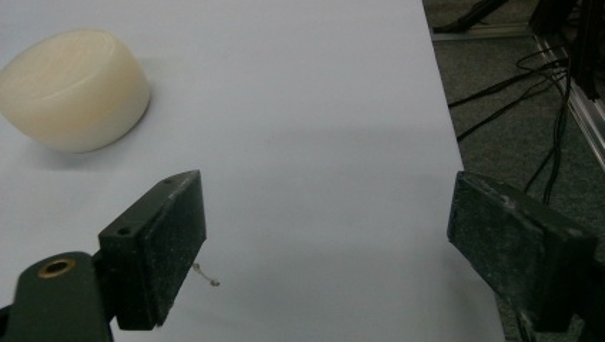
### If I'm looking through this camera, how far away is the spot at (561, 203)?
about 774 millimetres

### Compare the spot at (278, 180) with the spot at (314, 287): which one is closer to the camera?
the spot at (314, 287)

### What is the true 3D distance from the spot at (278, 180) to the spot at (468, 137)?
about 940 millimetres

### depth from camera for the spot at (468, 137)
about 920 millimetres

### From where this photo was taken, how far away is the spot at (77, 173)?
about 154 millimetres

### Say how far the spot at (77, 173) is from the spot at (314, 287).
about 131 millimetres

### Which is nearer to us in this shot, the spot at (397, 241) or the spot at (94, 201)?
the spot at (397, 241)

